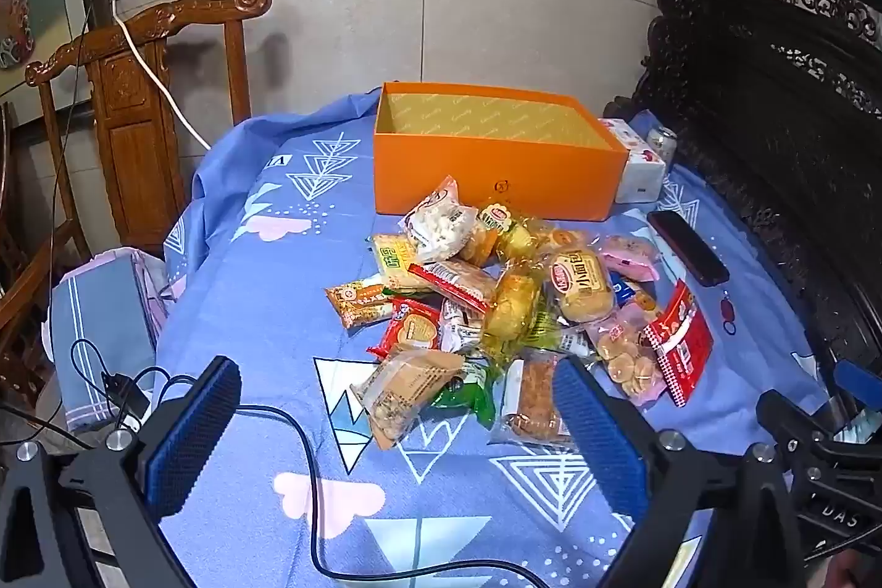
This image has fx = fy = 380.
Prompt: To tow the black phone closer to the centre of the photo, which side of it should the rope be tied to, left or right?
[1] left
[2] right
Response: [1] left

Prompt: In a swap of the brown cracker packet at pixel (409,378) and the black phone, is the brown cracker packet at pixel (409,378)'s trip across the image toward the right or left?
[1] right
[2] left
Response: [1] right

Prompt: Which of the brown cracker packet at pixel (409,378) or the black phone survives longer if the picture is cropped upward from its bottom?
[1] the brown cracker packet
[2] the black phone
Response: [2] the black phone

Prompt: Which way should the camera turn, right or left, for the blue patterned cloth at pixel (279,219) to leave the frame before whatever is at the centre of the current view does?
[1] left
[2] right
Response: [2] right

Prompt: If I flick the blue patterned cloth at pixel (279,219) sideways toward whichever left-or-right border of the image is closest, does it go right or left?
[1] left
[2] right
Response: [1] left

